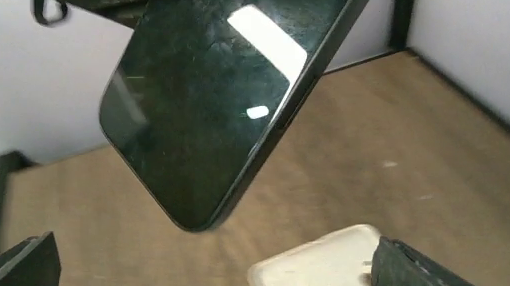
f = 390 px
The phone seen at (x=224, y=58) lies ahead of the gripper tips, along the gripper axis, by 38 mm.
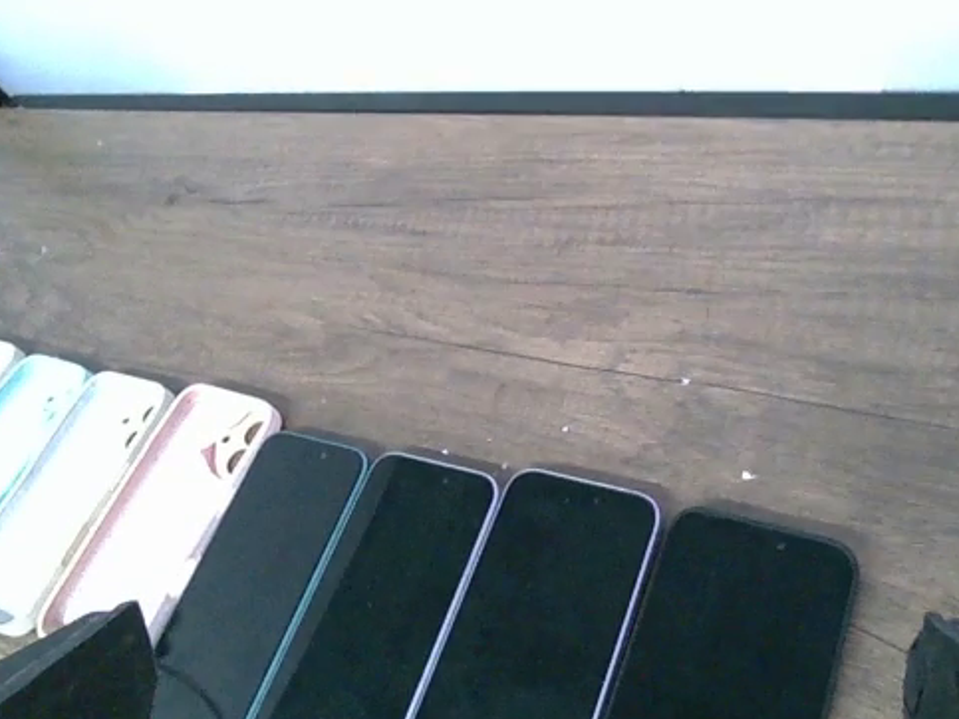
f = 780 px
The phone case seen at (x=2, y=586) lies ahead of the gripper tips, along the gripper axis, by 258 mm.
